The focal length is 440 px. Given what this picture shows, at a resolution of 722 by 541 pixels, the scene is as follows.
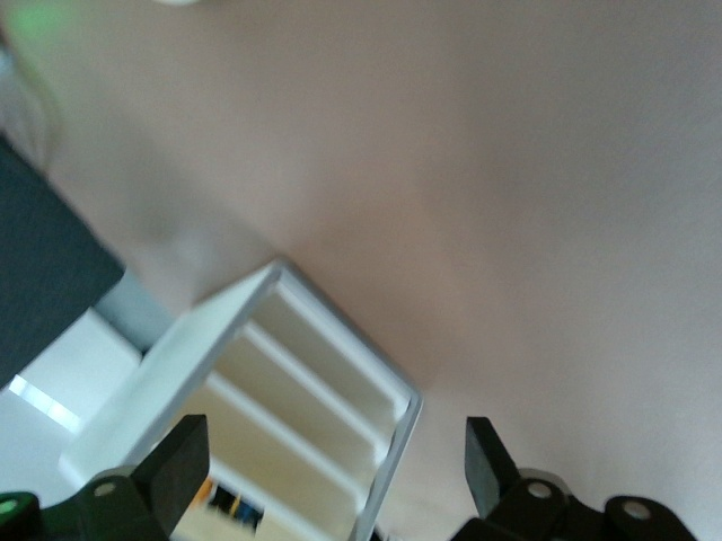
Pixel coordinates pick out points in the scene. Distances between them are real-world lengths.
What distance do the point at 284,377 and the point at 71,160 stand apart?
1.350 ft

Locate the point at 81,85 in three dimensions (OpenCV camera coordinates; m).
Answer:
(-0.296, -0.199, 0.453)

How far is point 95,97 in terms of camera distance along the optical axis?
0.457 m

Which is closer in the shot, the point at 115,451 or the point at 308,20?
the point at 308,20

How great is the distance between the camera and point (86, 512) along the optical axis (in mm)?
96

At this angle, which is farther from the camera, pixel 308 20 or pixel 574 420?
pixel 574 420

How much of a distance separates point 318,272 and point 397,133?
0.217 metres

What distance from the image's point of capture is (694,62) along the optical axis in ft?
0.708

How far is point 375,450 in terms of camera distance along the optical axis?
549 millimetres

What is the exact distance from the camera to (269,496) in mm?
441

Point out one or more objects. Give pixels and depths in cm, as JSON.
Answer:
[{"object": "cabinet", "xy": [282, 395], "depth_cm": 48.7}]

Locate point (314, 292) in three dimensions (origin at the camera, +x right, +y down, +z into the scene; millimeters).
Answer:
(-61, 21, 535)

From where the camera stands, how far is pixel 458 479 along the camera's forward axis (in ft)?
2.495

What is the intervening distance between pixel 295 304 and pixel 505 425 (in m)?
0.307

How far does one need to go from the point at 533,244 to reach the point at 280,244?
0.903 feet

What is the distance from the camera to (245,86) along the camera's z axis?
1.165 feet

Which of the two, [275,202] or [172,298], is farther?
[172,298]

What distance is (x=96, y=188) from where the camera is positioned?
1.980 ft
